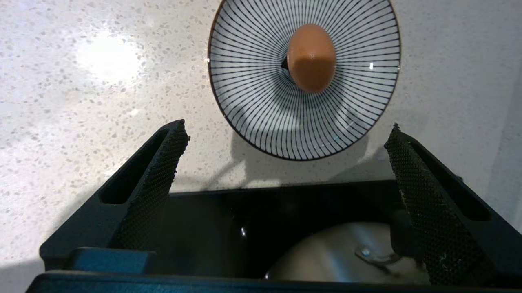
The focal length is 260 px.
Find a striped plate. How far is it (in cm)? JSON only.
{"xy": [253, 106], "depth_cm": 23.7}
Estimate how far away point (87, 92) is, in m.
0.221
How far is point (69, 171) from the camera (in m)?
0.234
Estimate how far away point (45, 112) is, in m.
0.220
